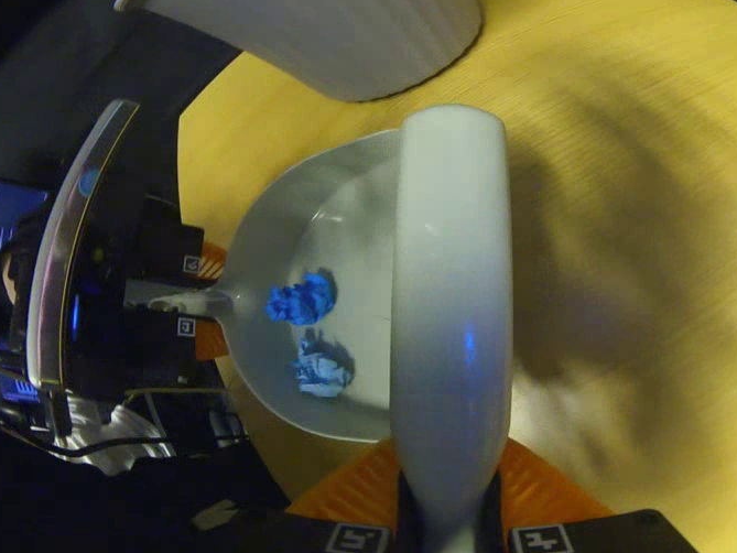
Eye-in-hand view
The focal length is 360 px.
Which is more close to camera, point [700, 164] or point [259, 306]? Tell me briefly. Point [700, 164], I think.
Find the pan. Give the pixel, then the depth in centimetres. [267, 247], 26.9 cm
